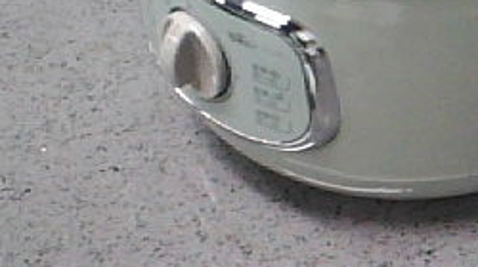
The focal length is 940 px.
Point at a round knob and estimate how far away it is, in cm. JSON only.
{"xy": [192, 56], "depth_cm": 38.4}
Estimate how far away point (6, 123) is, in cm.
49.2
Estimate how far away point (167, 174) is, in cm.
45.9
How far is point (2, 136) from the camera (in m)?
0.48
